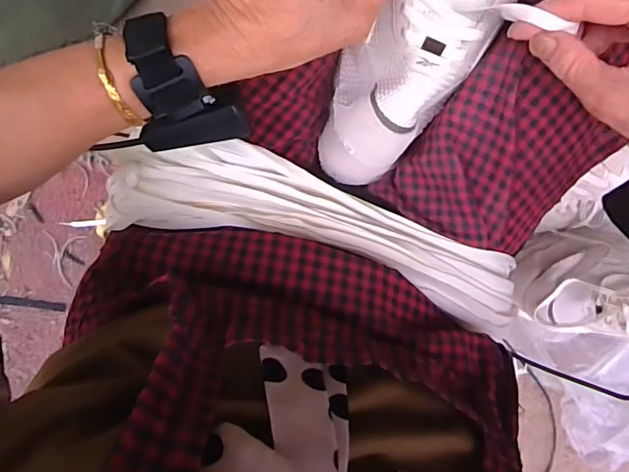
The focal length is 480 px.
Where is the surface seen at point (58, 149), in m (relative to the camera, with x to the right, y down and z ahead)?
(-0.144, -0.049, 0.268)

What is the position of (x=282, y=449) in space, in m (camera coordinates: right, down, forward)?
(-0.014, 0.093, 0.209)

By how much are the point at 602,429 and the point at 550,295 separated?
29.0 centimetres

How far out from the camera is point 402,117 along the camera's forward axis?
13.77 inches

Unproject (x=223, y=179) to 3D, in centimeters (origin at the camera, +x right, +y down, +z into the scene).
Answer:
(-7.1, -4.4, 37.1)

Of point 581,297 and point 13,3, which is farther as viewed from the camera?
point 581,297

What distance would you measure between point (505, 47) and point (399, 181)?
12.8 centimetres

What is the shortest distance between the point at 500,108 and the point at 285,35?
0.177m

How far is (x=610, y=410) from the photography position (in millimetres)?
783

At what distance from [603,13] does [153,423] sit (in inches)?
11.82

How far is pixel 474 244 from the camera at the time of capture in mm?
379

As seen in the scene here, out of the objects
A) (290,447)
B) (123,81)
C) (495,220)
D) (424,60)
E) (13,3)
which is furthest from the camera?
(13,3)

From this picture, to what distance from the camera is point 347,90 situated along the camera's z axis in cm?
37.7

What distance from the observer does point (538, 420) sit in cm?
81.9

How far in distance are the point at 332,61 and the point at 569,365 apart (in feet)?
2.157

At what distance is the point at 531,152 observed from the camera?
358mm

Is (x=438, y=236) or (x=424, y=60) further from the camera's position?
(x=438, y=236)

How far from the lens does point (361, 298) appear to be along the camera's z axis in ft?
1.052

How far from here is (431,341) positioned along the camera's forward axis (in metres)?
0.320

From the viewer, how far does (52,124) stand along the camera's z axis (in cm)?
25.7

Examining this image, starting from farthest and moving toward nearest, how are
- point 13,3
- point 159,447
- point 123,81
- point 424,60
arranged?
point 13,3 > point 424,60 > point 123,81 > point 159,447

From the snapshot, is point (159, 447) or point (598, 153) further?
point (598, 153)

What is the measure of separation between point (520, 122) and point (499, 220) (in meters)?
0.075
